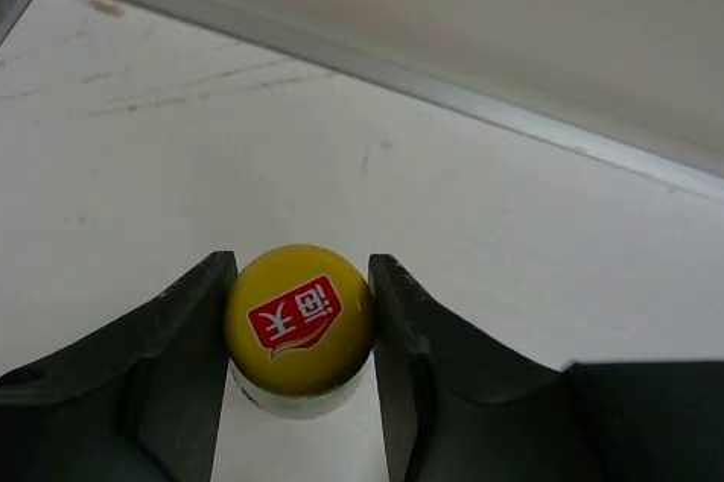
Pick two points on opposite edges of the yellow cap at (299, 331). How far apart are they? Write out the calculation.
Physical size ≈ 3.4 cm
Edge pixels: (299, 245), (299, 396)
Size in pixels = 396 − 245 = 151 px
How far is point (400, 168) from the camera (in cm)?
43.1
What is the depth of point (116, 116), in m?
0.432
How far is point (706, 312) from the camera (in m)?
0.405
